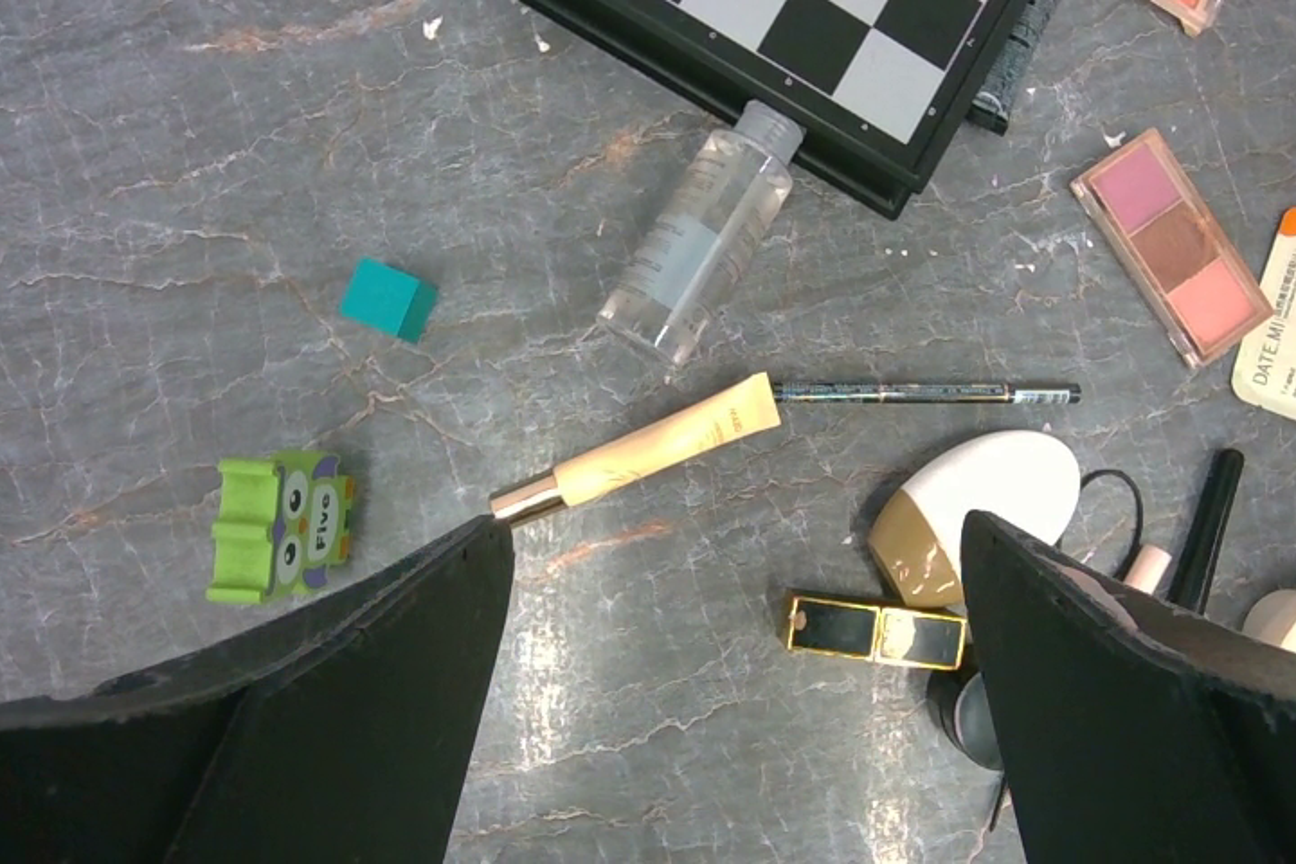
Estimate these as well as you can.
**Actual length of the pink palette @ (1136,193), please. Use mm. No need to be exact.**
104

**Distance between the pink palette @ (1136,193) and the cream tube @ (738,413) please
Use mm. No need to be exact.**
212

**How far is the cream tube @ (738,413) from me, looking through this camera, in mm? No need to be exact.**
329

